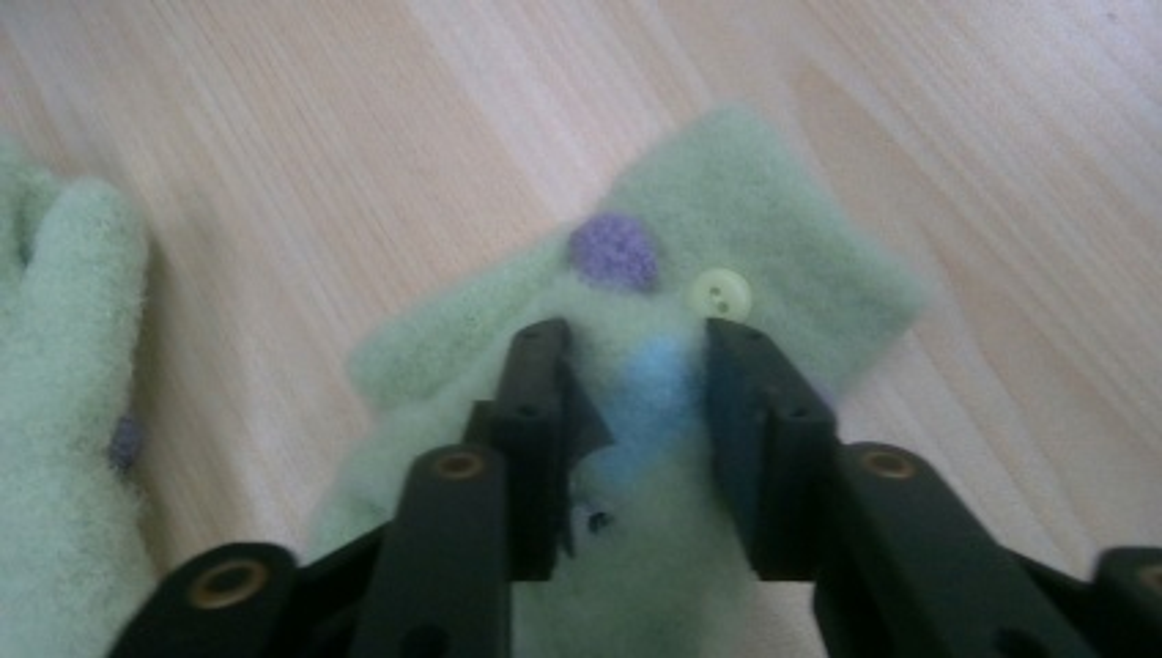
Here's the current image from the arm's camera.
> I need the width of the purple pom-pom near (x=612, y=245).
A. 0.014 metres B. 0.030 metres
A
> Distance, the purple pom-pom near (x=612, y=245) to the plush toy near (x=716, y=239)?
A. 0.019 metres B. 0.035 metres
A
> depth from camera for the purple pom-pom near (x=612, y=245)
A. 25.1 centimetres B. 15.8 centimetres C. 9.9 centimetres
C
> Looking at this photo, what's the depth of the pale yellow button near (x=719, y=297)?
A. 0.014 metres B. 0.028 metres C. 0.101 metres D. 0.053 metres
C
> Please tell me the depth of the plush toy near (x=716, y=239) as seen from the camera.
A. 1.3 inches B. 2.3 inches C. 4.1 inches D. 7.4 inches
C
